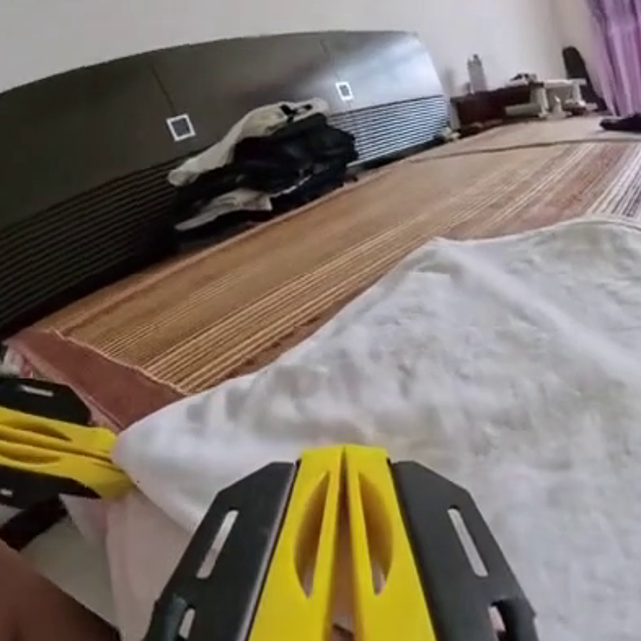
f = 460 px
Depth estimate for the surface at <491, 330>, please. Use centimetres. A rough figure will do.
About 27 centimetres

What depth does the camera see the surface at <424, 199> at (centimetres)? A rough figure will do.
About 74 centimetres

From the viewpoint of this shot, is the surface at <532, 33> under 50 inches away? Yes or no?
No

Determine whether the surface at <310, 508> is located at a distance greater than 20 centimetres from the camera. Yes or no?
No

